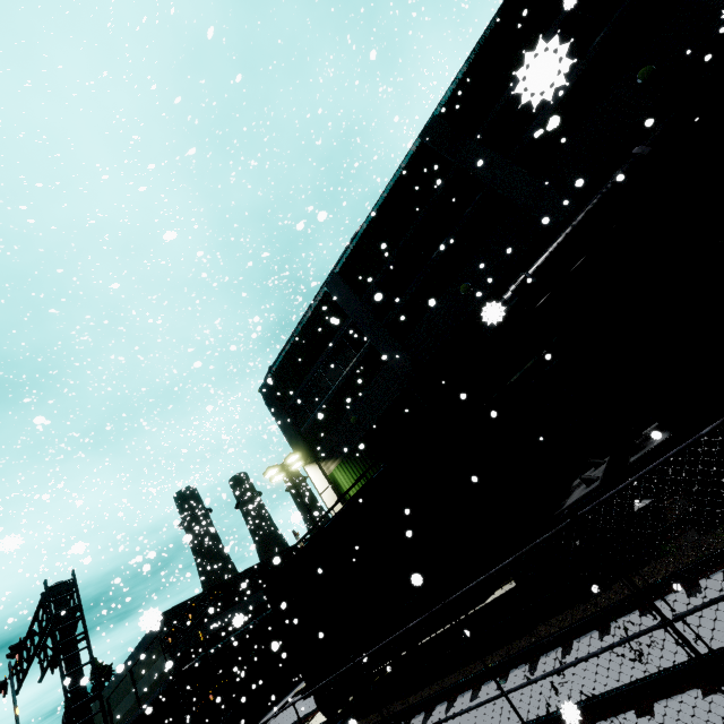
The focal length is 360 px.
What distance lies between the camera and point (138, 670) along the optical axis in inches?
1345

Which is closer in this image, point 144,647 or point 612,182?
point 612,182

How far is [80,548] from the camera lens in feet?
17.3

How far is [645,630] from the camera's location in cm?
334

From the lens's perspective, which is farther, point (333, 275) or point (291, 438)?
point (291, 438)

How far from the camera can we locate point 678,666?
3887mm

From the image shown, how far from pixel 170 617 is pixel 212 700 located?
7445mm

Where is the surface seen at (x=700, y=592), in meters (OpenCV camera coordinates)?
(4.75, 3.23, 5.07)

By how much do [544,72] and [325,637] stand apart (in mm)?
15051

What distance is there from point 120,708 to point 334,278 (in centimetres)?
4940

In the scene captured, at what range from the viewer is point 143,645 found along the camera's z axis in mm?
32906

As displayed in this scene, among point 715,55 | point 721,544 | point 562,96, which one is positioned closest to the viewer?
point 721,544

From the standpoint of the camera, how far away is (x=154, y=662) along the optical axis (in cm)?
3206

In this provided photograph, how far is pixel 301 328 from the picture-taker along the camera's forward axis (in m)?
20.3

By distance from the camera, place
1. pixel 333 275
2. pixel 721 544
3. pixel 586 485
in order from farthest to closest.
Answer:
pixel 333 275 > pixel 586 485 > pixel 721 544

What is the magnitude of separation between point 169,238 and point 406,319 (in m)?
12.6

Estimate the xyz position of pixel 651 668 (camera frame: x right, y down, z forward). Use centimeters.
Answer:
(361, 383, 453)

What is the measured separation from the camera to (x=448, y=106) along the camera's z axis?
14.9 m

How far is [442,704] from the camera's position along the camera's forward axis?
7855mm

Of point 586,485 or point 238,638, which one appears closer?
point 586,485

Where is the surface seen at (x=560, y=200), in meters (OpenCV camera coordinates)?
(6.70, -5.44, 12.22)

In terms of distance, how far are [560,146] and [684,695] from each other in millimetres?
14298

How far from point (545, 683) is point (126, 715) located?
50.0 meters
